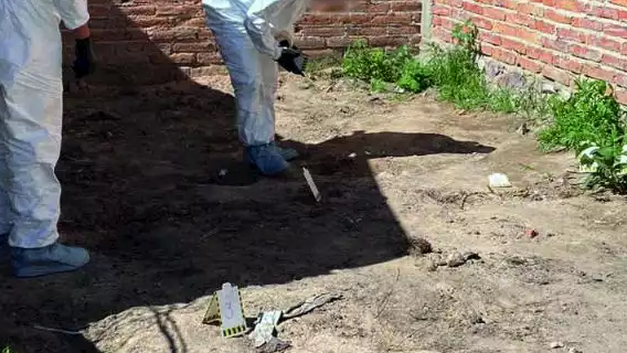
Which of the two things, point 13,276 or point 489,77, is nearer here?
point 13,276

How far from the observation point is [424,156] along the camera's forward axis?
6892 mm

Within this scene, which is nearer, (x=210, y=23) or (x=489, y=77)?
(x=210, y=23)

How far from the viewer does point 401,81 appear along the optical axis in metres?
8.80

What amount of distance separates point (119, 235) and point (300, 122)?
2.72m

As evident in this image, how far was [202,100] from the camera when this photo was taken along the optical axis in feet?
27.9

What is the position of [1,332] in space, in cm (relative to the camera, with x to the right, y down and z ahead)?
(-122, 61, 418)

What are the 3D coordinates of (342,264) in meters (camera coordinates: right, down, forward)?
(0.14, 0.41, 4.92)

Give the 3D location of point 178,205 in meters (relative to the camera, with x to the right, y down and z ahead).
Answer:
(-0.74, 0.16, 5.87)

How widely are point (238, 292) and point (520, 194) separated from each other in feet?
7.19

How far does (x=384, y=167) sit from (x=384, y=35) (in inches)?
122

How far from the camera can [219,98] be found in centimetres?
857

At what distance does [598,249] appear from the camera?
5070mm

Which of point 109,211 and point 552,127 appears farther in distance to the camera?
point 552,127

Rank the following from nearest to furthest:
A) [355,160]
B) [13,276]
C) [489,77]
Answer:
1. [13,276]
2. [355,160]
3. [489,77]

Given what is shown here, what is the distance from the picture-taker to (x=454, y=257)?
16.2 feet

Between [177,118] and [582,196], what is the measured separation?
130 inches

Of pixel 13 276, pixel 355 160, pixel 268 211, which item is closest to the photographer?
pixel 13 276

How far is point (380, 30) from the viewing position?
9478 millimetres

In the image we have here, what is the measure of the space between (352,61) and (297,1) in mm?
2974

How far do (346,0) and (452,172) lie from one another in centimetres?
131

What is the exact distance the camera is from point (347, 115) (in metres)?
8.12

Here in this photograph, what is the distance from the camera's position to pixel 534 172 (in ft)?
21.0
